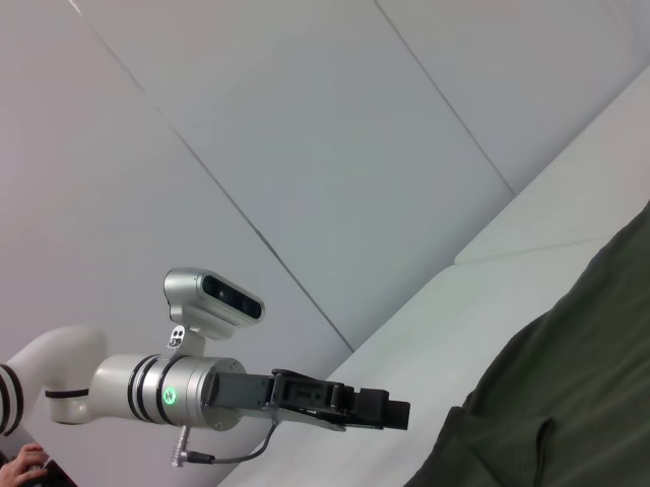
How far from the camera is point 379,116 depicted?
99.6cm

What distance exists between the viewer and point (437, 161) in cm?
102.2

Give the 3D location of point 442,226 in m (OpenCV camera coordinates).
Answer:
(0.185, -0.034, 1.018)

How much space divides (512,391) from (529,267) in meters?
0.244

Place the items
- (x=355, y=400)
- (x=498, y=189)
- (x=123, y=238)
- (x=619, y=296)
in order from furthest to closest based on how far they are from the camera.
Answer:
1. (x=498, y=189)
2. (x=123, y=238)
3. (x=619, y=296)
4. (x=355, y=400)

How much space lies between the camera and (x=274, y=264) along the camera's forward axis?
938 mm

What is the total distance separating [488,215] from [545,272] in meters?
0.383

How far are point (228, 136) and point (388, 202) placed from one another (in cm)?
27.4

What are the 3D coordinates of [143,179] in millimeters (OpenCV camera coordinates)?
(-268, -98, 888)

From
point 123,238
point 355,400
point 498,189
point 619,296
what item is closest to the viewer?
point 355,400

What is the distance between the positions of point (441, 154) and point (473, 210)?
0.358 ft

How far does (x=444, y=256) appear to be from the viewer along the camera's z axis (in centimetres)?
101.4

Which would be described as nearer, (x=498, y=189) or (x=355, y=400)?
(x=355, y=400)

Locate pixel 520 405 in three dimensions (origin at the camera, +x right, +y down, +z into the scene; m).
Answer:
(0.147, 0.123, 0.480)

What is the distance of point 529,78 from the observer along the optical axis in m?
1.078

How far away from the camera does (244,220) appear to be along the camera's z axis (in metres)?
0.927

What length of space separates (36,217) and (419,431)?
23.45 inches

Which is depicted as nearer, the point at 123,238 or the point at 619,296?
the point at 619,296

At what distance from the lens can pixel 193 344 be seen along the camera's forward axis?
55.2cm

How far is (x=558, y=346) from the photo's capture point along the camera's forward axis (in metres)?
0.515

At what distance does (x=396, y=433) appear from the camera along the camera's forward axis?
0.593 m

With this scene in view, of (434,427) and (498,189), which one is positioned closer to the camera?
(434,427)

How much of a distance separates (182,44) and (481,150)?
51.2 centimetres
